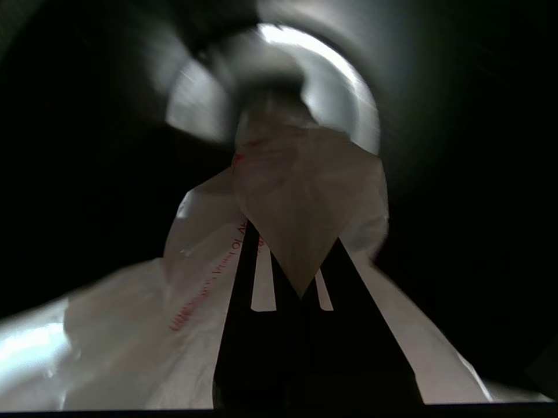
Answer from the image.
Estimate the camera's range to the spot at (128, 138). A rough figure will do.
approx. 22 cm
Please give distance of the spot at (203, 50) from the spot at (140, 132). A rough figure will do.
approx. 7 cm
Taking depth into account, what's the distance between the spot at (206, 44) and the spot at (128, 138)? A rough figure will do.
approx. 8 cm
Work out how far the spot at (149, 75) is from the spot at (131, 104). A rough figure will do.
approx. 2 cm
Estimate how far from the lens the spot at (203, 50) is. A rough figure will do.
approx. 24 cm
